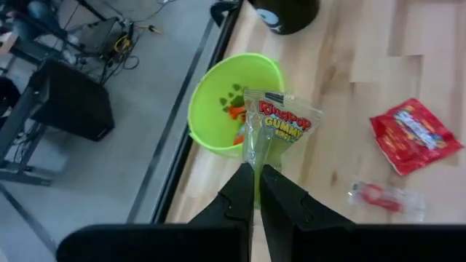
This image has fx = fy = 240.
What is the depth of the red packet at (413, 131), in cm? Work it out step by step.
Physical span ≈ 8.2 cm
Opposite edges: (401, 105), (429, 163)
Span in pixels = √((429 − 401)² + (163 − 105)²) = 64 px
Depth = focal length × physical span ÷ span in pixels = 240 × 8.2 ÷ 64 = 30.7 cm
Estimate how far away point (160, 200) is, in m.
0.45
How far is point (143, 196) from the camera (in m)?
1.71
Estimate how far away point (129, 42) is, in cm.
263.5
